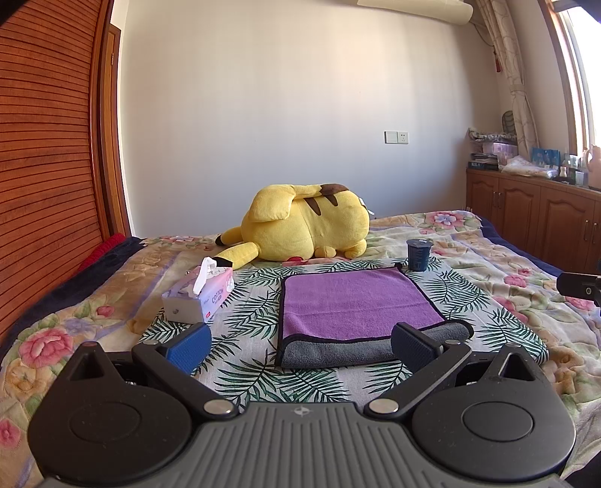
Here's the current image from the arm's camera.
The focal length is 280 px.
From the camera's viewpoint, is the tissue box at (203,296) closer in than the dark blue cup at (419,254)?
yes

whats closer to the camera the purple towel at (357,300) or the yellow plush toy at (304,227)
Answer in a sentence.
The purple towel at (357,300) and the yellow plush toy at (304,227) differ in depth, and the closer of them is the purple towel.

Depth order question: does the surface at (141,58) come after the surface at (262,436) going away from the camera?
yes

Need to know if the surface at (119,62) is further from the camera than the surface at (430,234).
yes

Along the viewing direction, how far away is the surface at (176,213)? Answer in a sentence.
In this image, the depth of the surface at (176,213) is roughly 1.784 metres.

What's the distance from my viewpoint to the surface at (212,221)? Answer in a sentence.
Along the camera's viewing axis, the surface at (212,221) is 1.824 metres out.

Give an estimate of the distance between the dark blue cup at (419,254) and the purple towel at (357,300). Answer in a sentence.
The segment joining the dark blue cup at (419,254) and the purple towel at (357,300) has a length of 0.225 metres.

How much is the distance from the surface at (262,436) to the tissue box at (203,296)? Answer in a sentence.
Between the surface at (262,436) and the tissue box at (203,296), the distance is 0.444 metres.

